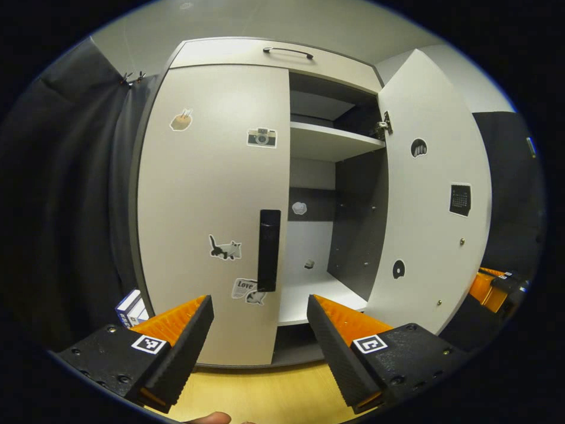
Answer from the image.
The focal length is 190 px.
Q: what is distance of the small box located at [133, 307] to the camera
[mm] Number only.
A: 346
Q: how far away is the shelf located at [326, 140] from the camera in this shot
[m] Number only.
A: 0.414
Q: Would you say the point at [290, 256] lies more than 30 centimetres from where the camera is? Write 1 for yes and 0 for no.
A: 1
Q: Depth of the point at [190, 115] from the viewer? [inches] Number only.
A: 10.1
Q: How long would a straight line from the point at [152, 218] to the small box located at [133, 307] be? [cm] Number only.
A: 37.1
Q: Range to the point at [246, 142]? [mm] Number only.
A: 284
